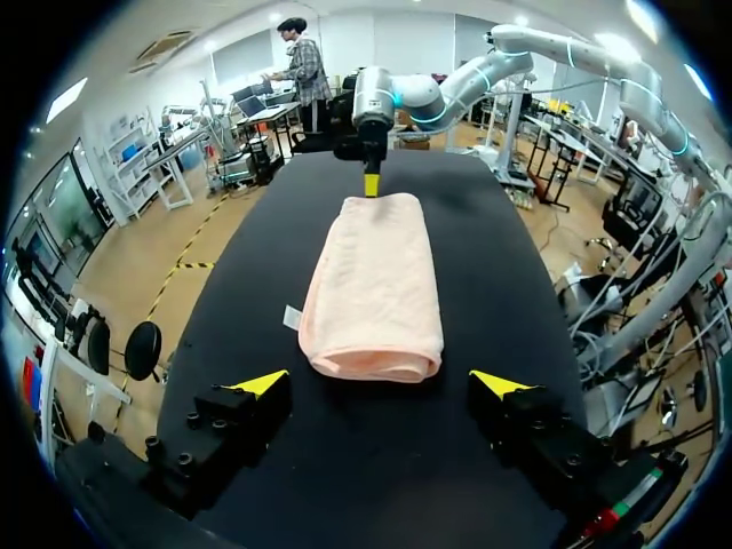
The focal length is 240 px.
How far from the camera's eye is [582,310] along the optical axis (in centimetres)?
78.5

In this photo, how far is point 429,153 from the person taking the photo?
0.725 m

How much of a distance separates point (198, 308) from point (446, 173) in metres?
0.707

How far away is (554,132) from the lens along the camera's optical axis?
1406 mm

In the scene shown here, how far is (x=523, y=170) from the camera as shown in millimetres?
1964

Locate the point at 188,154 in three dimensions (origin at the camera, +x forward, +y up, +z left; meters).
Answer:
(2.705, 2.160, 3.143)

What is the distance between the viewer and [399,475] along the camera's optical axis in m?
0.217

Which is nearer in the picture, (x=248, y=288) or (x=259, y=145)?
(x=248, y=288)

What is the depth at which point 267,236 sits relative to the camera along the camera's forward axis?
1.586 ft

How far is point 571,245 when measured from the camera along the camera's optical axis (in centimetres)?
146.9

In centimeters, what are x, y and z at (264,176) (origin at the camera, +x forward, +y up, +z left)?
(210.9, 108.9, 112.8)

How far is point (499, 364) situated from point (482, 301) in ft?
0.355

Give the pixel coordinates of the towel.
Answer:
[372,287]

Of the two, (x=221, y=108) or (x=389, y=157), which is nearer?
(x=389, y=157)

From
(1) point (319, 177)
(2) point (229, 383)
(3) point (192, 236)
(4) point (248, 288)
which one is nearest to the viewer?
(2) point (229, 383)

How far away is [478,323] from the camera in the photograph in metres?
0.341

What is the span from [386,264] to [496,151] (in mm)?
2878

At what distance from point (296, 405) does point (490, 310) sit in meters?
0.316
